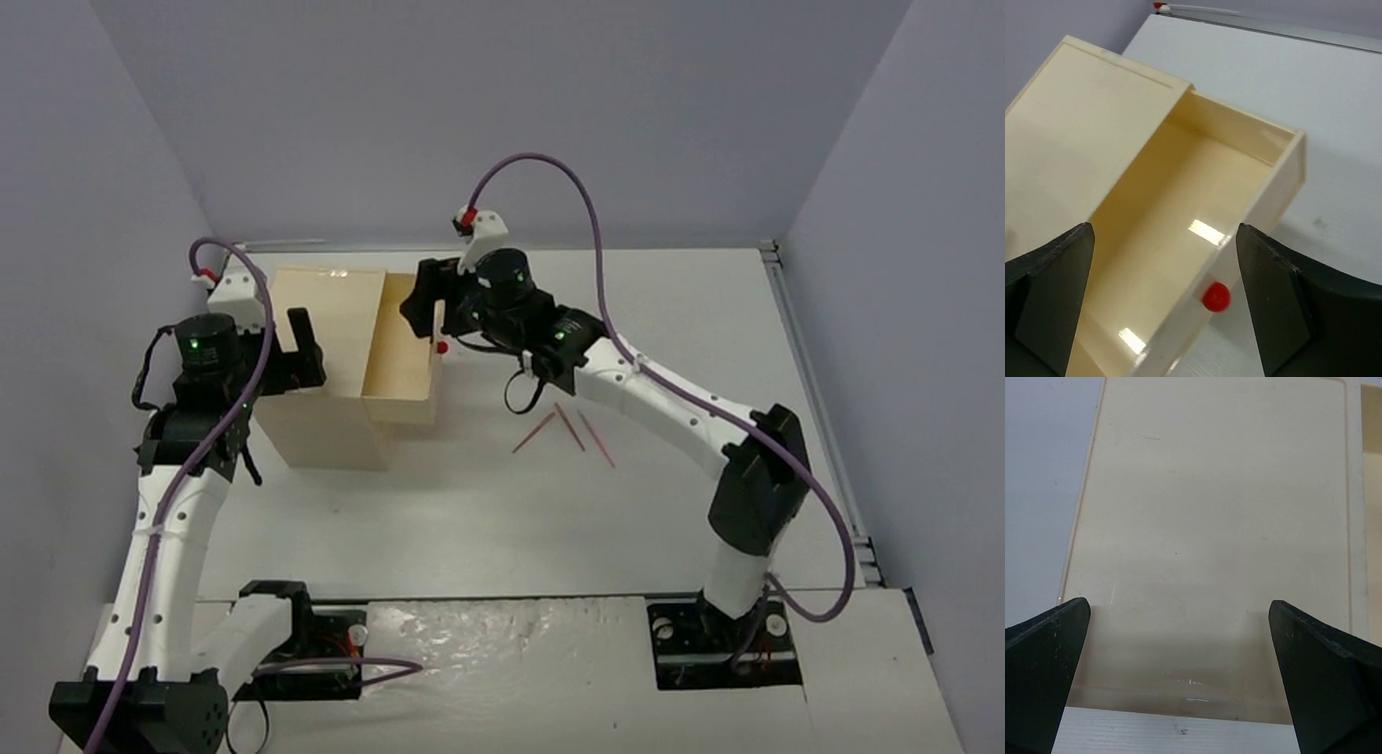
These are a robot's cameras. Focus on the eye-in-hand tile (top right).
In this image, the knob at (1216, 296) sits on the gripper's right.
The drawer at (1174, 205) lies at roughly 0.276 metres from the camera.
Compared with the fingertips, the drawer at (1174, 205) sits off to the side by 0.009 metres right.
